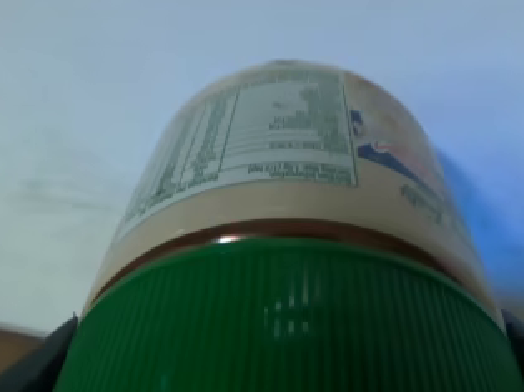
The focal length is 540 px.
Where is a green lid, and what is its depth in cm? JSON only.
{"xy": [275, 352], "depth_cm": 5.6}
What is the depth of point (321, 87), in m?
0.10
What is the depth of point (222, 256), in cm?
6.6
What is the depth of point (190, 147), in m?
0.09
